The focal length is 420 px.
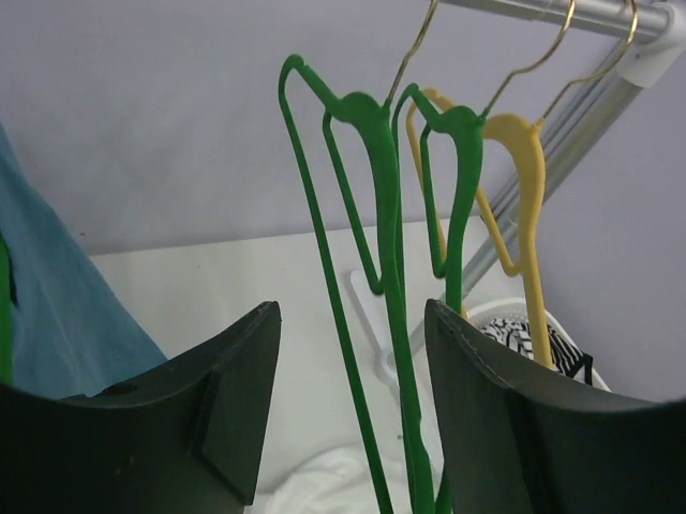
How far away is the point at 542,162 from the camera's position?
27.4 centimetres

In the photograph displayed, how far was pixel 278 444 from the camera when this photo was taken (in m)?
0.559

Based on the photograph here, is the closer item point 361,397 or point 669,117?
point 361,397

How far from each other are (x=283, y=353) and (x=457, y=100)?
49.6cm

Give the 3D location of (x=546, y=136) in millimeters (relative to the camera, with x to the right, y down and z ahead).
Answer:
(409, -251, 861)

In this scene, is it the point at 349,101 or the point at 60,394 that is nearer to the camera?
the point at 349,101

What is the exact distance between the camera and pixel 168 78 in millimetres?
483

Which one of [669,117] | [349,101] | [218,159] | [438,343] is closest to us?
[438,343]

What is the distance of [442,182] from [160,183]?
540mm

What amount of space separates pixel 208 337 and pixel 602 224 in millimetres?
740

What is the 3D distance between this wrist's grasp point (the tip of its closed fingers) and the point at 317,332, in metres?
0.546

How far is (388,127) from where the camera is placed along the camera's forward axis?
0.753 ft

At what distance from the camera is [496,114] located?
0.753 meters

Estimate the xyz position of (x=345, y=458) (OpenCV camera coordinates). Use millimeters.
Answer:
(-4, 278, 575)

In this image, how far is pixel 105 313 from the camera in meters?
0.427

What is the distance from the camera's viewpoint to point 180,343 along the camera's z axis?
0.602m

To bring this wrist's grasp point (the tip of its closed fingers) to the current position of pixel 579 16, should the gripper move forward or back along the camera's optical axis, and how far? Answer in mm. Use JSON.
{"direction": "forward", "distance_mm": 94}

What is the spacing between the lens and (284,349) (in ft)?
2.120

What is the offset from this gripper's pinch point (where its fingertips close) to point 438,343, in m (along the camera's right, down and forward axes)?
(0.026, 0.007, -0.024)

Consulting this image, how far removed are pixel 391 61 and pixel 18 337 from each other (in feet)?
1.736

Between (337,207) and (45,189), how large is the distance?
0.450 metres

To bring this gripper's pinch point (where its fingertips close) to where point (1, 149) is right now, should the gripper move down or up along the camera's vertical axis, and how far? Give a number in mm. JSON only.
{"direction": "up", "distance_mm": 86}

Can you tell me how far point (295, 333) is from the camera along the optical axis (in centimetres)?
66.9

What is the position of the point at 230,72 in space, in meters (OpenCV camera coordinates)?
(-0.142, -0.225, 0.504)

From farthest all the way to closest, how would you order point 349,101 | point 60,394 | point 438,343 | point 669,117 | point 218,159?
1. point 669,117
2. point 218,159
3. point 60,394
4. point 349,101
5. point 438,343

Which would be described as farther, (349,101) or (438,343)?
(349,101)

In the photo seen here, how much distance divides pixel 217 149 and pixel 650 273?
29.71 inches
